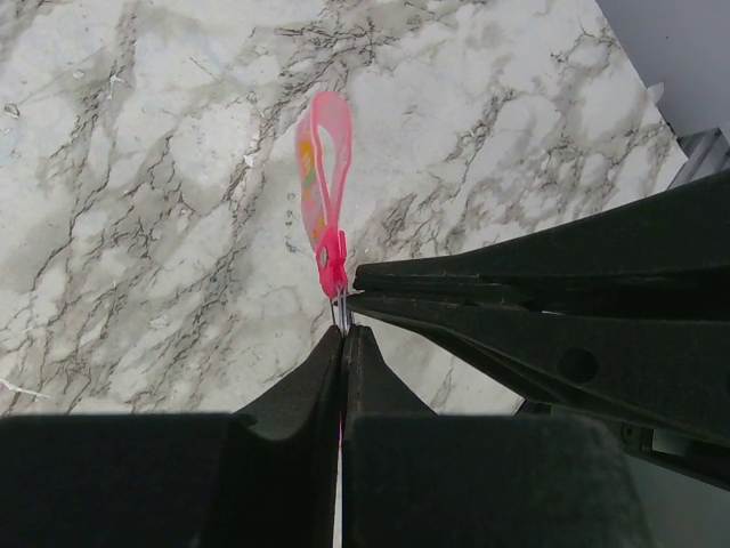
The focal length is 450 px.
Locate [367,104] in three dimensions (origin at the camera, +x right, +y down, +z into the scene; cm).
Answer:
(-0.1, -13.4, 34.1)

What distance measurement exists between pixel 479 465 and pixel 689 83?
621 millimetres

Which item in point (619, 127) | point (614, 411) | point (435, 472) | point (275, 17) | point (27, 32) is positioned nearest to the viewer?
point (435, 472)

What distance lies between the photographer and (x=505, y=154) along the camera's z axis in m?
0.397

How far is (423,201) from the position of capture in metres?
0.362

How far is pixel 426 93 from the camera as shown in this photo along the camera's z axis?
0.362m

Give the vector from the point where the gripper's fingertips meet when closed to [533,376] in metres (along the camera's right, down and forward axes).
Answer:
(0.056, 0.010, -0.017)

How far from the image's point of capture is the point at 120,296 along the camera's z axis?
0.274 m

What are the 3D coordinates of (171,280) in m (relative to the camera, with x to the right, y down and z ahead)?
(-0.127, 0.000, 0.287)

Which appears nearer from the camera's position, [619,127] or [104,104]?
[104,104]

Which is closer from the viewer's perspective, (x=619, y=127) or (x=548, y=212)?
(x=548, y=212)

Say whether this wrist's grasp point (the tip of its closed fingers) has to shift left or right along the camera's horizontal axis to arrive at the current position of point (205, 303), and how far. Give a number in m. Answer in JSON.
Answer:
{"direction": "left", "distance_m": 0.101}

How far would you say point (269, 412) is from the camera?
76 mm

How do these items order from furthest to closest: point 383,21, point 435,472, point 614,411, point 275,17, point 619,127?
point 619,127 > point 383,21 > point 275,17 > point 614,411 > point 435,472

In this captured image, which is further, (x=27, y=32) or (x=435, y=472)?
(x=27, y=32)

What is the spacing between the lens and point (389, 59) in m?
0.349

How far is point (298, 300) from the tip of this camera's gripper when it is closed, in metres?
0.177

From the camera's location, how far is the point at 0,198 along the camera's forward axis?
250 millimetres

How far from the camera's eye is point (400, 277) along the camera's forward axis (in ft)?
0.460

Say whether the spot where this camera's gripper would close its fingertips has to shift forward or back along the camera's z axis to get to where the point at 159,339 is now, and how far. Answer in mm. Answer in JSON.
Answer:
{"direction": "forward", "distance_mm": 135}

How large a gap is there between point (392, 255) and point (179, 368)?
0.173 m

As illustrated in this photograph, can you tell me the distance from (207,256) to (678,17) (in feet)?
1.683

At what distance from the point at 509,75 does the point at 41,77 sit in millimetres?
352

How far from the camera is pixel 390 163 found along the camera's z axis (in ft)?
1.149

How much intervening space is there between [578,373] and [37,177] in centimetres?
29.7

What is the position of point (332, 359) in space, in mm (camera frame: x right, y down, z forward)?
(-9, 19, 108)

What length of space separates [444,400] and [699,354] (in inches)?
11.91
